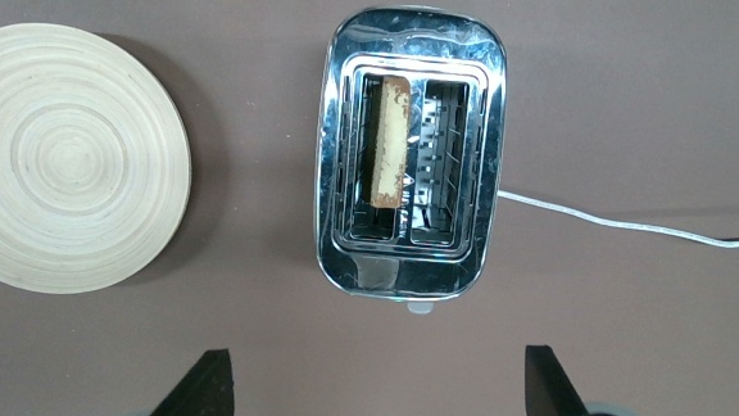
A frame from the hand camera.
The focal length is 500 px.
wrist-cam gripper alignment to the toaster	13 mm right, 36 mm up.
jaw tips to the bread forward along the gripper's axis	245 mm.
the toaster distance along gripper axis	262 mm.
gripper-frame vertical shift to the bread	59 mm up.
